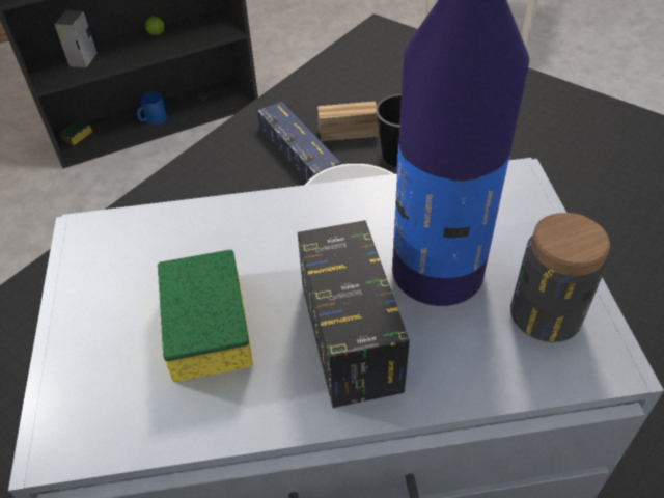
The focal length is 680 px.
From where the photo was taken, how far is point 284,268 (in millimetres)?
661

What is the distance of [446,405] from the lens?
55.7cm

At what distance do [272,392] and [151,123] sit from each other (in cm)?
228.7

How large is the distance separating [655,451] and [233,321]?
51.3 cm

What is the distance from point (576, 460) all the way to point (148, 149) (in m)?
2.256

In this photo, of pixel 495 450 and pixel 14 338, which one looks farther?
pixel 14 338

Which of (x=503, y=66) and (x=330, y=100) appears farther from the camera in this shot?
(x=330, y=100)

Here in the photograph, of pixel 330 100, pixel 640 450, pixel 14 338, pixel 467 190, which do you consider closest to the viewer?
pixel 467 190

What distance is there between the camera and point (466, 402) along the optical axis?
55.8cm

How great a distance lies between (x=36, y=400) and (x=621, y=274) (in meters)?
0.750

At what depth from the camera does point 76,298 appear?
64.3 cm

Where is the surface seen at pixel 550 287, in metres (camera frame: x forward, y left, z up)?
(0.540, -0.173, -0.031)

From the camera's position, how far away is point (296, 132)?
3.655 ft

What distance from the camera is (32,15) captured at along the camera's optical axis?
2.338 metres

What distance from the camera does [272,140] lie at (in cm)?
115.4

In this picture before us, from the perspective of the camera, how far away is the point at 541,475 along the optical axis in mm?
623

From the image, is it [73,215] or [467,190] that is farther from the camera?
[73,215]

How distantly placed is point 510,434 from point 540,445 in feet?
0.134

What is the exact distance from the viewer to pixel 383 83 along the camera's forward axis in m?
1.262

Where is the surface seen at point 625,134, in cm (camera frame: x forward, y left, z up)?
(114.3, -49.1, 19.2)

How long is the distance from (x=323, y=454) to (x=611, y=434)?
0.247 meters

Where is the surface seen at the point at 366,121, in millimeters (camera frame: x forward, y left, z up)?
(1133, -58, 211)

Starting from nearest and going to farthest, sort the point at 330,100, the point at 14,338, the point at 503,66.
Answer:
1. the point at 503,66
2. the point at 14,338
3. the point at 330,100
